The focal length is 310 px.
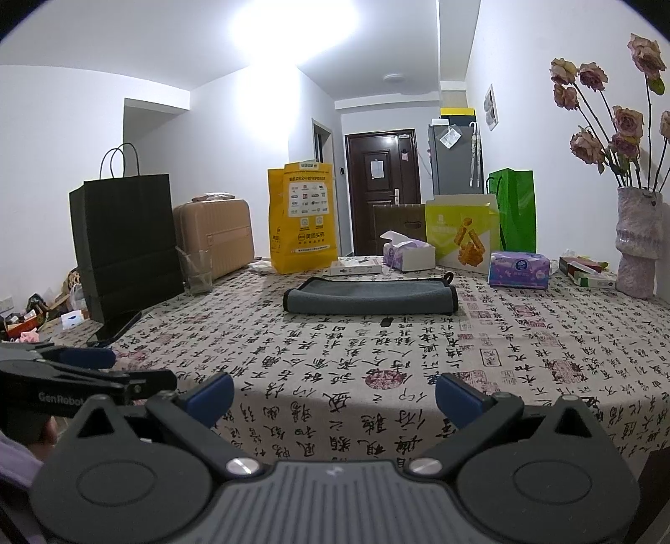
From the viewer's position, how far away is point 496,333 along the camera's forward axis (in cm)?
39.9

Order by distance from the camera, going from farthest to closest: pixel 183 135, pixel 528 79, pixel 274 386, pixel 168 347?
1. pixel 183 135
2. pixel 528 79
3. pixel 168 347
4. pixel 274 386

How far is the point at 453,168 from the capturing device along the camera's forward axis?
9.896 ft

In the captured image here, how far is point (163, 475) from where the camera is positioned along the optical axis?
4.8 centimetres

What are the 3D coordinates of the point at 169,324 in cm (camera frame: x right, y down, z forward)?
(-32.8, 4.3, 54.4)

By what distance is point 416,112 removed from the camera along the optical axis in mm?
4273

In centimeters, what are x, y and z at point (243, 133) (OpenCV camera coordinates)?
(-104.3, -187.9, 299.6)

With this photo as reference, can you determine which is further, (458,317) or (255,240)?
(255,240)

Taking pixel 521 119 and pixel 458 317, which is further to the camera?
pixel 521 119

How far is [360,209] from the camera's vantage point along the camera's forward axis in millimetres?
5129

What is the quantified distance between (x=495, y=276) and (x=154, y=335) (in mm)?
683

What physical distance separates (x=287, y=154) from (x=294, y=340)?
3.041m

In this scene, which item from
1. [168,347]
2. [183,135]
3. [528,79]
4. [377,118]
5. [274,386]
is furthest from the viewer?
[377,118]

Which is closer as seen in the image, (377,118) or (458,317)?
(458,317)

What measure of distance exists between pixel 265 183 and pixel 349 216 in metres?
2.324

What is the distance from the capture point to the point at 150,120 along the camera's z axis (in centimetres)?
306.8

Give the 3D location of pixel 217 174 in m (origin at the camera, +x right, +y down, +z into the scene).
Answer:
(-1.382, -1.476, 3.201)

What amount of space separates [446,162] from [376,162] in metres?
2.017

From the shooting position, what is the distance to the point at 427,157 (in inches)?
177.32

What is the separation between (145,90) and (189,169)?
1.214 metres

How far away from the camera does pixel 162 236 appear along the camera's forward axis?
2.258 feet

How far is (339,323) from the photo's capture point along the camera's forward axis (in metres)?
0.490

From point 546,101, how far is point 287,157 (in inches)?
101.44
